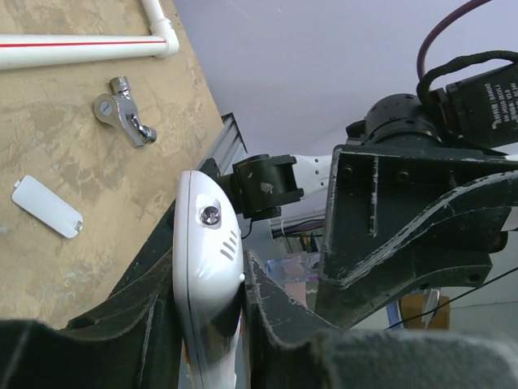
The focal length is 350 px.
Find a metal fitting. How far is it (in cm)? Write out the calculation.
Pixel: (117, 113)
Edge pixels: (109, 94), (138, 147)
Apparent size = sqrt((138 - 109)^2 + (147 - 94)^2) = 60 px
True size ≈ 6.1 cm
Depth = focal length * true size / apparent size = 350 * 6.1 / 60 = 35.6 cm
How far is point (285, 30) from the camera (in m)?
0.673
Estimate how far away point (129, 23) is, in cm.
47.0
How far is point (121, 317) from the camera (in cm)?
7.5
